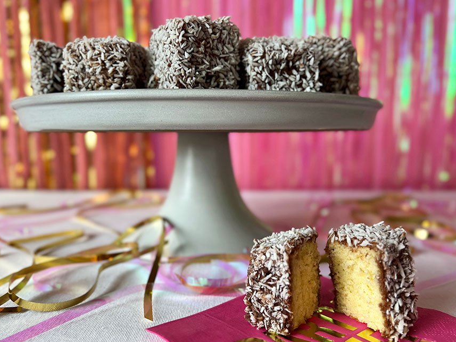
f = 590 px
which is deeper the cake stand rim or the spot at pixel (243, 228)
The spot at pixel (243, 228), I'd say.
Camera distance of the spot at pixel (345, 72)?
The camera is 0.502m from the spot at pixel (345, 72).
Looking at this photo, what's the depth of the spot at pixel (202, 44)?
That's 0.434m.
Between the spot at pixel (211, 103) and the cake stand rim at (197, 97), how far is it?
Looks like 0.011m.
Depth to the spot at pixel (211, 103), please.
0.418m from the camera.
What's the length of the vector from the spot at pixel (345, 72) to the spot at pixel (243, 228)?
0.173m or so.
